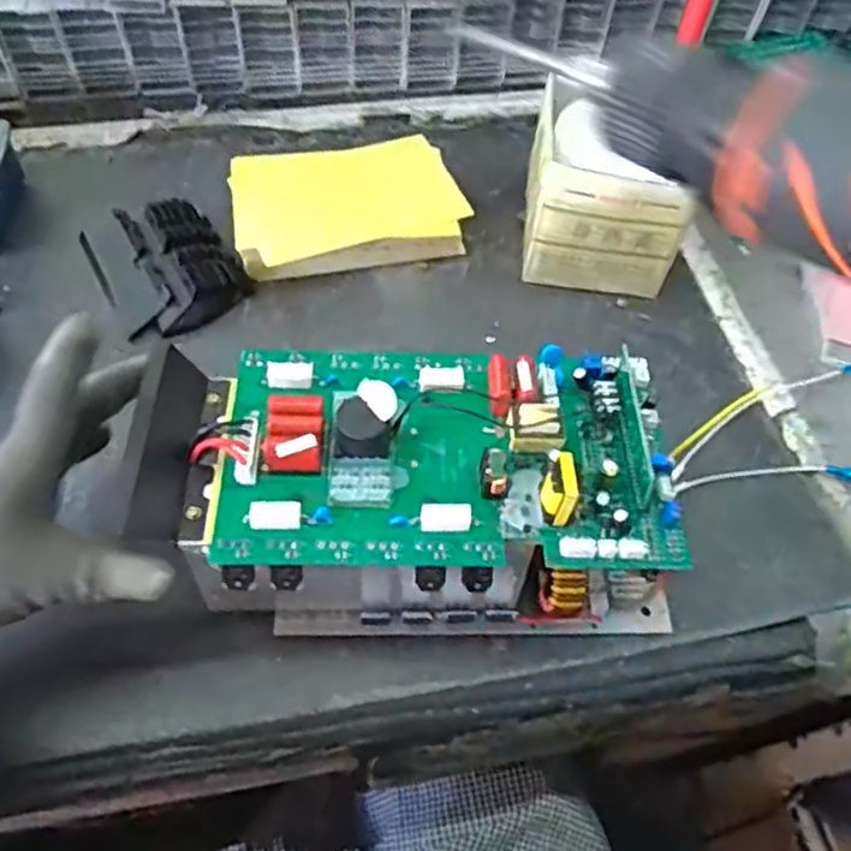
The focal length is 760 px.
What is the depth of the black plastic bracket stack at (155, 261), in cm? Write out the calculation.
Opposite edges: (116, 209), (184, 333)
Real size ≈ 10.3 cm
Size in the image = sqrt((184 - 116)^2 + (333 - 209)^2) = 141 px
Distance = focal length * real size / size in the image = 760 * 10.3 / 141 = 55.5 cm
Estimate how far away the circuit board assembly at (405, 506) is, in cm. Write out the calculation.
Opposite edges: (121, 528), (681, 528)
Real size ≈ 30.4 cm
Size in the image = 681 - 121 = 560 px
Distance = focal length * real size / size in the image = 760 * 30.4 / 560 = 41.3 cm
